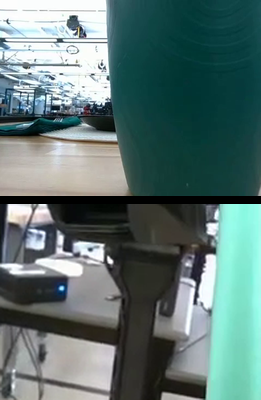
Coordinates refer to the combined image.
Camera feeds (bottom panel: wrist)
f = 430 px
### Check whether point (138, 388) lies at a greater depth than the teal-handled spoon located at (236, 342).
Yes

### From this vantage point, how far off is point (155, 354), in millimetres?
858 mm

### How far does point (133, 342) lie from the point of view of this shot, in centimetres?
53.7 cm

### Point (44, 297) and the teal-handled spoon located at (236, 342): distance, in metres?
0.849 m

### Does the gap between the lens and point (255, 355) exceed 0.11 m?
No

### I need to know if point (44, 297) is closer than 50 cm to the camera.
No

